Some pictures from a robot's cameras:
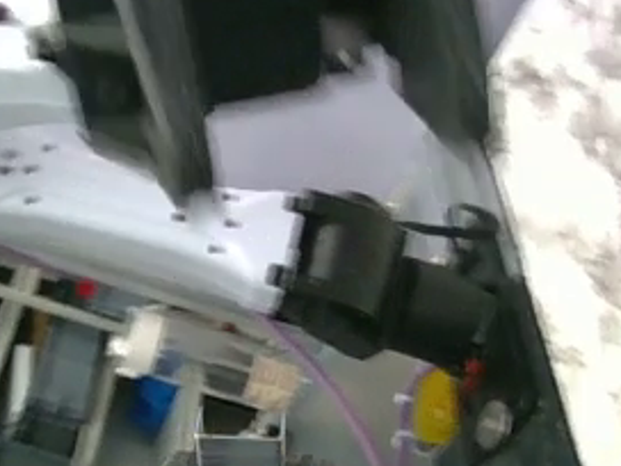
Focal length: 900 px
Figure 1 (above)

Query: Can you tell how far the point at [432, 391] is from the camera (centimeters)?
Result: 62.7cm.
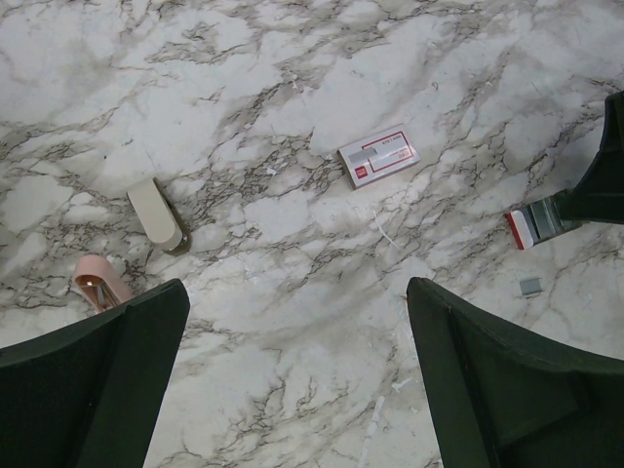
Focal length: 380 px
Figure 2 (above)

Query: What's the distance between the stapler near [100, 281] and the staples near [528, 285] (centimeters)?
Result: 36.9cm.
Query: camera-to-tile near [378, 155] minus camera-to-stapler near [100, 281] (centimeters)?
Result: 8.1cm.
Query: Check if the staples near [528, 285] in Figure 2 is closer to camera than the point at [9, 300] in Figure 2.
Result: No.
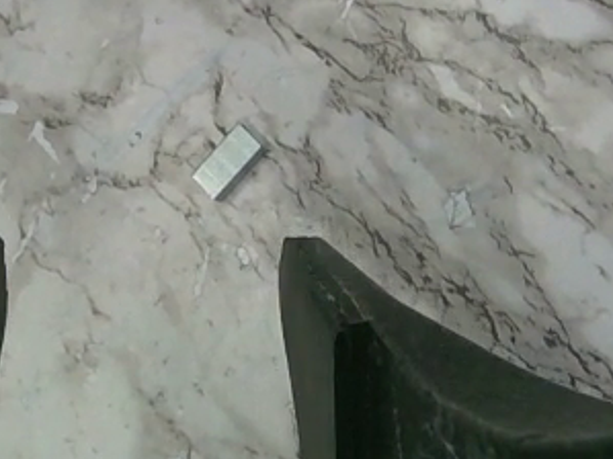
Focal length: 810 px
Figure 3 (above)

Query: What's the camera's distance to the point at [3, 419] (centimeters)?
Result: 29.4cm.
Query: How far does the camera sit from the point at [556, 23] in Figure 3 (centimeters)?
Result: 24.0cm.
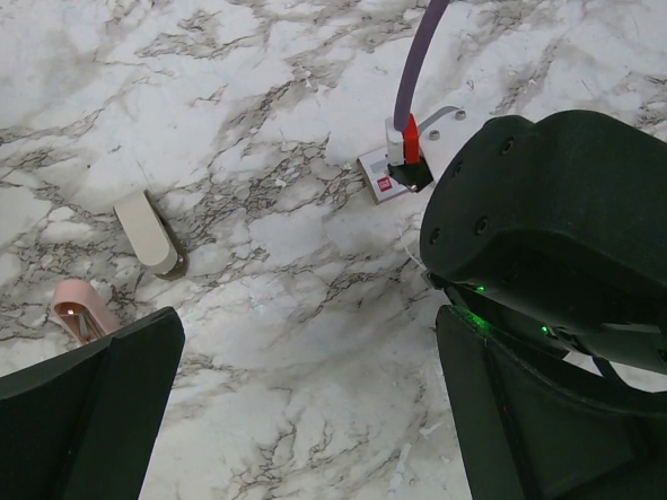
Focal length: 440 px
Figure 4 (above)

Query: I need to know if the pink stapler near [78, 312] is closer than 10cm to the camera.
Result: No.
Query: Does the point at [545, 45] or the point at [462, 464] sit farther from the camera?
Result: The point at [545, 45].
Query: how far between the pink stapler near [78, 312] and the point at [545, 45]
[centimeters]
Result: 42.7cm.
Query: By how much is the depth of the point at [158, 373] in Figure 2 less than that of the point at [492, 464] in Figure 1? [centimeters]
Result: 40.0cm.
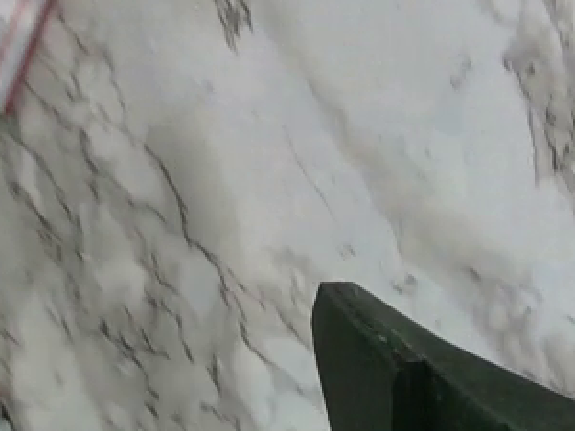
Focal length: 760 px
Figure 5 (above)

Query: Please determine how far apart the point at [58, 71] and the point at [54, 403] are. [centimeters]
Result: 11.0cm.
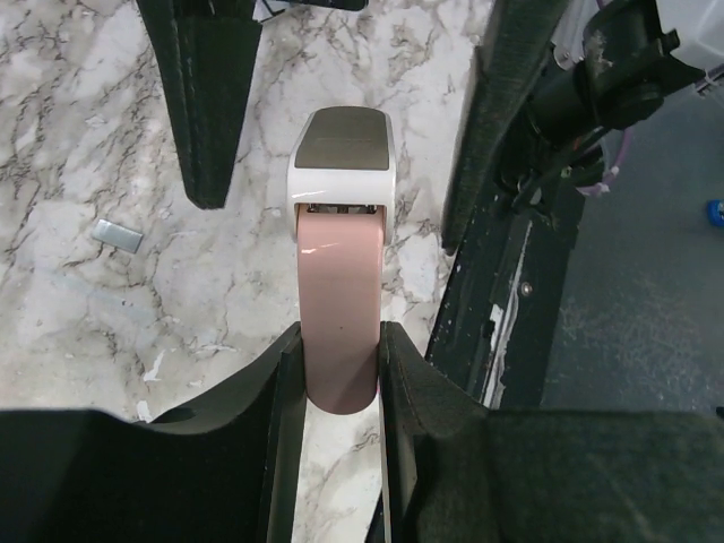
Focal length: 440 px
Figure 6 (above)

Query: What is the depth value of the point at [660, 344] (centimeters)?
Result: 48.8cm.
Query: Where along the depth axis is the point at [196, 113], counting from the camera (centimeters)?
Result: 11.5cm.
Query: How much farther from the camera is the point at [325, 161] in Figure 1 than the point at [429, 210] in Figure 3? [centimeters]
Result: 61.3cm.
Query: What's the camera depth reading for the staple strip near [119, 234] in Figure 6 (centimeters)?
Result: 26.1cm.
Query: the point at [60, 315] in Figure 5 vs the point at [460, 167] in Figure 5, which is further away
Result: The point at [460, 167] in Figure 5.
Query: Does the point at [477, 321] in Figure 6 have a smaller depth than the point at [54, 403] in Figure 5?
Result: No.
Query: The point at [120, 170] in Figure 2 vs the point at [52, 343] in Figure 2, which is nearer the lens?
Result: The point at [52, 343] in Figure 2.
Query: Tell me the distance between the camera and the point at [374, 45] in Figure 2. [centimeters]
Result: 37.3cm.
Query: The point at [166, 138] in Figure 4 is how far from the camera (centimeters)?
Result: 34.2cm.
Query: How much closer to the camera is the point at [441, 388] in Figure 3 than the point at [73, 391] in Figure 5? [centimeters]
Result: 15.8cm.
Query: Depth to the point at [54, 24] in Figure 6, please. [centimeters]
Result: 27.0cm.
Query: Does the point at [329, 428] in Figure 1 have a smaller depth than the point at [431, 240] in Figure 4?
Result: No.
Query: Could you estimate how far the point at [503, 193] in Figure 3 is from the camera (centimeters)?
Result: 24.1cm.
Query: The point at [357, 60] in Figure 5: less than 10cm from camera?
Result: No.
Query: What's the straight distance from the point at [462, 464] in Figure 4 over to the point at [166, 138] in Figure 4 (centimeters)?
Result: 34.0cm.
